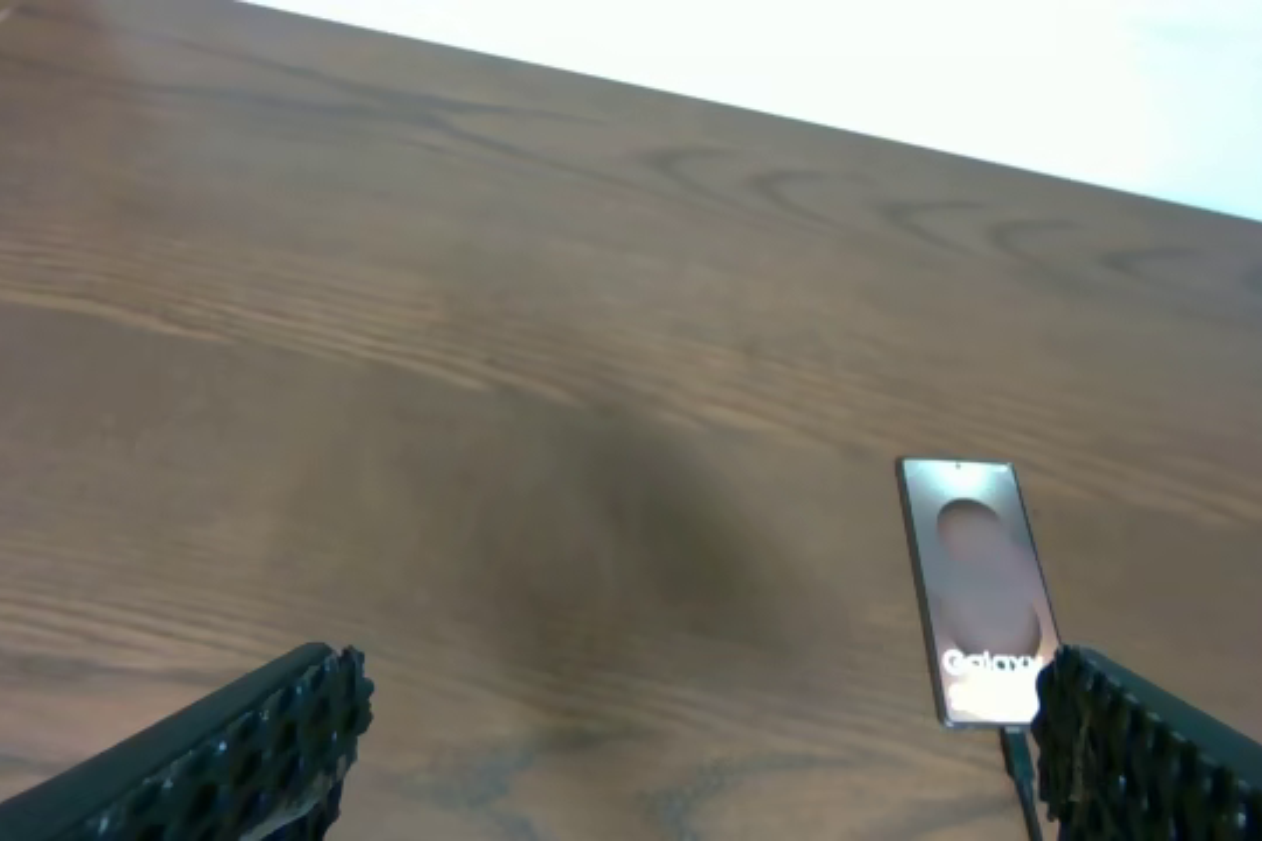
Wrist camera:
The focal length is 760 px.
So how long's the phone at (980, 575) (centimeters)? Answer in JSON. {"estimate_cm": 16.1}
Checking: how far is the phone at (980, 575) from my camera right now (centimeters)? Answer in JSON. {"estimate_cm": 44.6}
